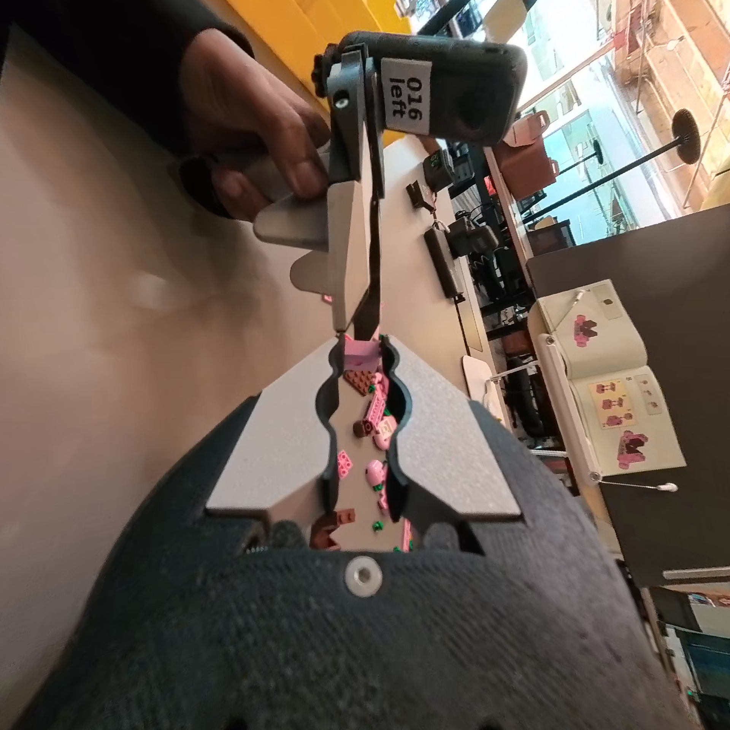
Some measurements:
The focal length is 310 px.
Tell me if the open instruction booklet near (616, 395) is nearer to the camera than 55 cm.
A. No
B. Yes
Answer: B
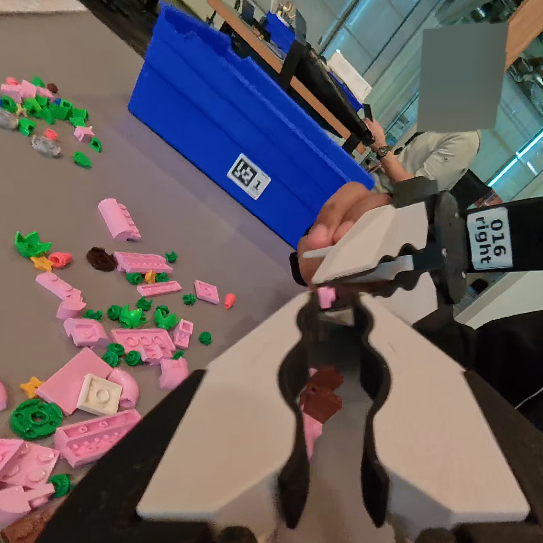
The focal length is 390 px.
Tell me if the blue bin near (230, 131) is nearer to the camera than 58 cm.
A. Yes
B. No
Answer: A
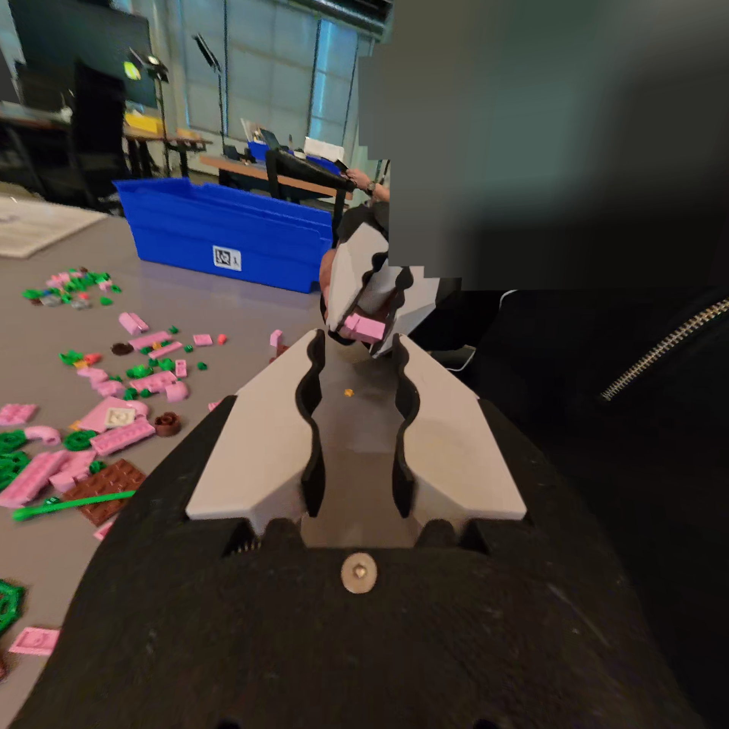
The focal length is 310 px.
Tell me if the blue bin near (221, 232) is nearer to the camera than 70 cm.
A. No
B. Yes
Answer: B
